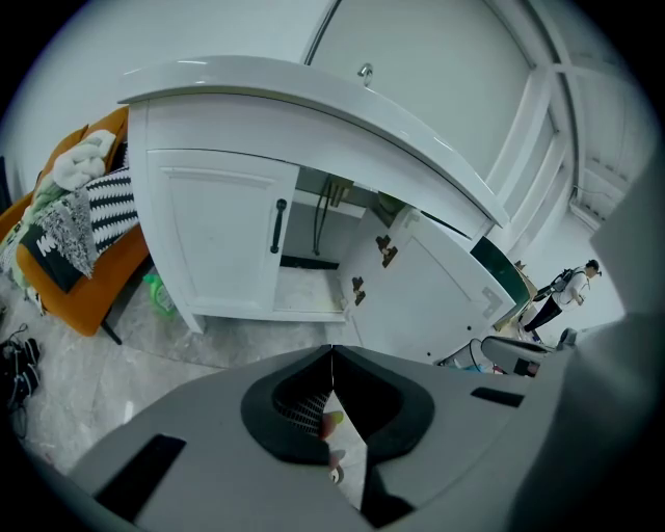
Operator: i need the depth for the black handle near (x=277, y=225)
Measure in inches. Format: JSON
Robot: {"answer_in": 11.1}
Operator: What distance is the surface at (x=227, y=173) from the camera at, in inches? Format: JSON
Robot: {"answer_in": 8.4}
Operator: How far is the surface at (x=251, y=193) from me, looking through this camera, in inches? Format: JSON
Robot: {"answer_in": 9.8}
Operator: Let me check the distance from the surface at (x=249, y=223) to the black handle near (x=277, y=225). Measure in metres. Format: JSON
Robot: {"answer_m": 0.063}
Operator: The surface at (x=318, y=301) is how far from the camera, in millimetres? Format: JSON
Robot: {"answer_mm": 604}
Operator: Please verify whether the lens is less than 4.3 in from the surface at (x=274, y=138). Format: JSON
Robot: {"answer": false}
